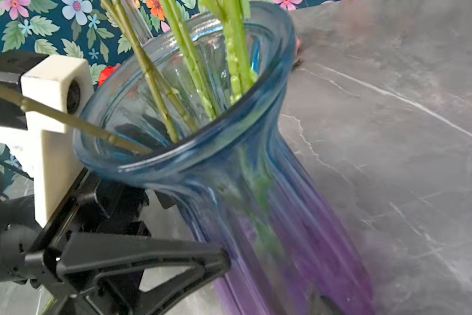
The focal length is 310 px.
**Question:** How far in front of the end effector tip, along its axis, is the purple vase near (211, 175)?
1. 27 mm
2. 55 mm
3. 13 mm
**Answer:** 2

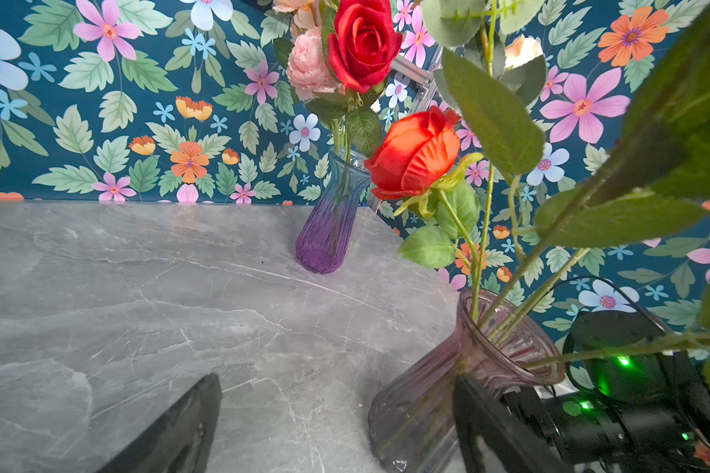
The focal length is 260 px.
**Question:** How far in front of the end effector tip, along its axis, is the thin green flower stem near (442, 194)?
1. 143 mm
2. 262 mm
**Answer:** 1

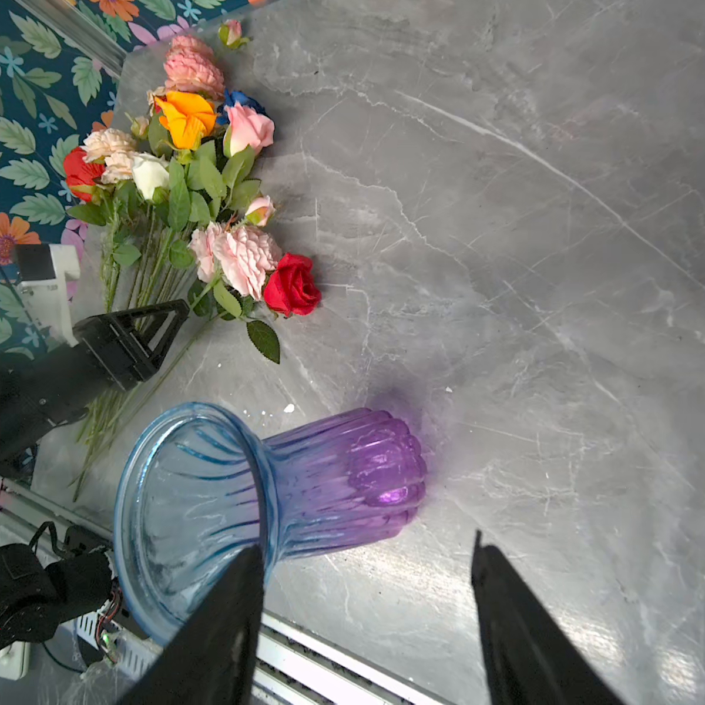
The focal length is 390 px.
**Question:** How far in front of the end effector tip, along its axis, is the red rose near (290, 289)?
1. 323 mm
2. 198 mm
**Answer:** 1

